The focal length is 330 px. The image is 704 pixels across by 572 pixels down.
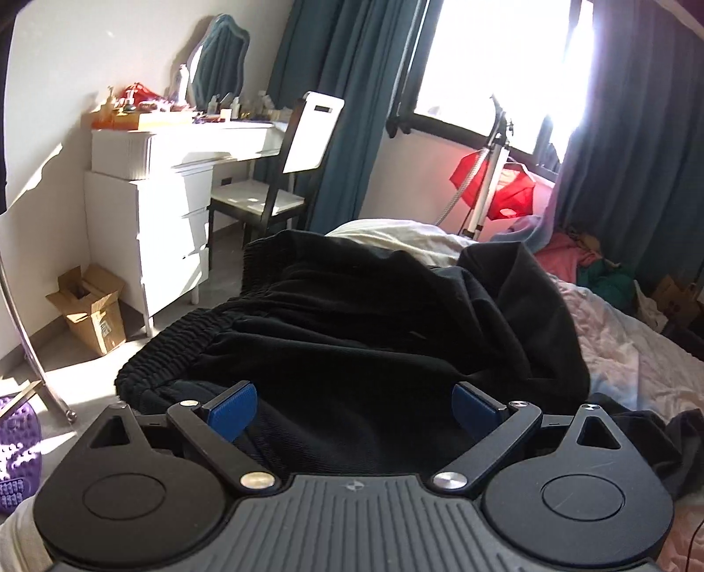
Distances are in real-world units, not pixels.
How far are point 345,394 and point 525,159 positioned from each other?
1882 mm

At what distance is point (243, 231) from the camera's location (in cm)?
197.9

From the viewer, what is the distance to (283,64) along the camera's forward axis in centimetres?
155.4

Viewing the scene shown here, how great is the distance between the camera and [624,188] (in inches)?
50.24

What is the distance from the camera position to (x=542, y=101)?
1.408 metres

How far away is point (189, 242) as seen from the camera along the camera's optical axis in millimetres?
1118

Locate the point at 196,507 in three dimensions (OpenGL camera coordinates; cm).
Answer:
(-3.0, -3.8, -4.9)

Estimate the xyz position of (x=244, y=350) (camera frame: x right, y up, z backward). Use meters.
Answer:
(-0.096, -0.038, -0.275)

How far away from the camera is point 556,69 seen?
1267 millimetres

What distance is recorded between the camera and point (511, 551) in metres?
0.039

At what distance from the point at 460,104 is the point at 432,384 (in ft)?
6.141

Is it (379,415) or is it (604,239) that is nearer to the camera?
(379,415)

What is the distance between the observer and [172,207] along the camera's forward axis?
95.4 centimetres

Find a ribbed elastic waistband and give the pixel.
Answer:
(176, 348)

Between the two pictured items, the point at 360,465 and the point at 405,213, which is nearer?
the point at 360,465

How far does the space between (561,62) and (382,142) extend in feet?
4.078

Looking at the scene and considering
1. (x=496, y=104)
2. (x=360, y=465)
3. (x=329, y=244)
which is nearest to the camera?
(x=360, y=465)

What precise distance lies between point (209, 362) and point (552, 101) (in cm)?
209.1
